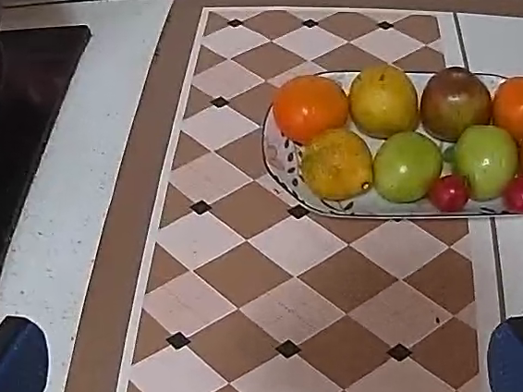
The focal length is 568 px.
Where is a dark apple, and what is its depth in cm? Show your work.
Pixel: (454, 101)
Edge pixels: (438, 73), (466, 128)
Size in pixels = √((466 - 438)² + (128 - 73)²) = 62 px
True size ≈ 5.2 cm
Distance from the camera = focal length × true size / size in pixels = 568 × 5.2 / 62 = 47.6 cm
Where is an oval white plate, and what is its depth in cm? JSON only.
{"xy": [483, 212], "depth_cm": 43.9}
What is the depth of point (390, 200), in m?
0.439
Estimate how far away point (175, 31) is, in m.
0.609
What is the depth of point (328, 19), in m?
0.606
